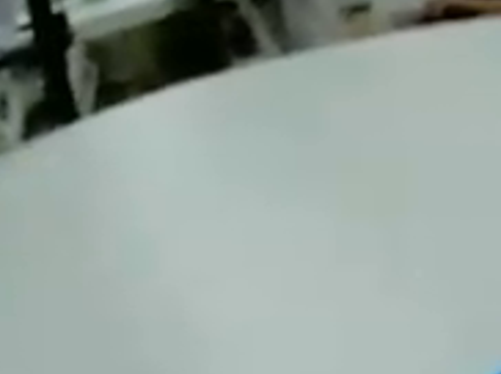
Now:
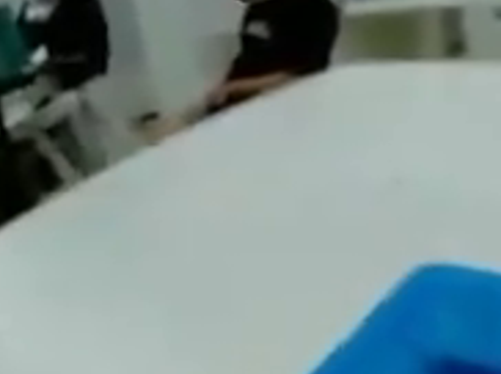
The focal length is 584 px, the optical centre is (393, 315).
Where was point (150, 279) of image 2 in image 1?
[334, 180]
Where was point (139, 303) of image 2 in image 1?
[317, 204]
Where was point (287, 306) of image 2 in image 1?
[480, 257]
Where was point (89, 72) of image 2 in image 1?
out of view
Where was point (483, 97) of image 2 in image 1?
out of view
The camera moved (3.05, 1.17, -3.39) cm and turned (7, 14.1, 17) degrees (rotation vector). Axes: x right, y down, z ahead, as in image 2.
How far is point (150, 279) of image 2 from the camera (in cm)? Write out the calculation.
In image 1: (334, 180)
Lens distortion: too large to triangulate
Depth by eye ≈ 43.7 cm
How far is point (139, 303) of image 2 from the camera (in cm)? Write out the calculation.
In image 1: (317, 204)
Lens distortion: too large to triangulate
Depth by eye ≈ 40.8 cm
